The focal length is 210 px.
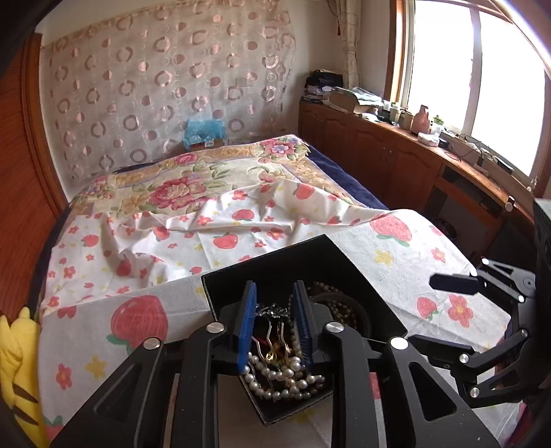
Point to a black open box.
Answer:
(310, 255)

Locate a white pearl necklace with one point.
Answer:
(282,376)

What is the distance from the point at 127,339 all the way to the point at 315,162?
3.712 feet

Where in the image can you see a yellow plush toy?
(17, 362)

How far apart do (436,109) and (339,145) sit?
0.955 m

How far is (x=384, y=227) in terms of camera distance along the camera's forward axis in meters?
0.310

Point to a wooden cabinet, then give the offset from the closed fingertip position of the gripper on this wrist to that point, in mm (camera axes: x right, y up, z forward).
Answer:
[396,152], offset (784, 565, 1004)

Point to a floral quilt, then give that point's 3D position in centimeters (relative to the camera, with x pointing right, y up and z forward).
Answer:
(179, 183), at (-45.9, 24.6, 92.6)

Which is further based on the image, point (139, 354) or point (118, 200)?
point (118, 200)

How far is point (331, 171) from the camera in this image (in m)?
1.044

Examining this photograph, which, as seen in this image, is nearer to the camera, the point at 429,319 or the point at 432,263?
the point at 429,319

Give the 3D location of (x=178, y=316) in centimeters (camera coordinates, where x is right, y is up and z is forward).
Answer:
(-10.0, -8.5, 19.3)

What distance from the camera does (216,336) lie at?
2.90 inches

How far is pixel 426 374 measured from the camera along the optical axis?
0.150ft

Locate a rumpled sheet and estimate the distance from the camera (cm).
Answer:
(224, 221), 70.4 cm

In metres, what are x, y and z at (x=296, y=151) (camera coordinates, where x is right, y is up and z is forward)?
(0.124, 0.488, 1.176)

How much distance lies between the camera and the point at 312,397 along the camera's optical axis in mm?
130

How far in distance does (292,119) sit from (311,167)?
118.6 cm

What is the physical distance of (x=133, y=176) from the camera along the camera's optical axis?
95.5 centimetres

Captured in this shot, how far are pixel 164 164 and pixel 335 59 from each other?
6.188 feet

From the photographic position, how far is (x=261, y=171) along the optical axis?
3.326 ft

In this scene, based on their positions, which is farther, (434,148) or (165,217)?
(434,148)

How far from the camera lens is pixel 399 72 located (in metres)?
1.182
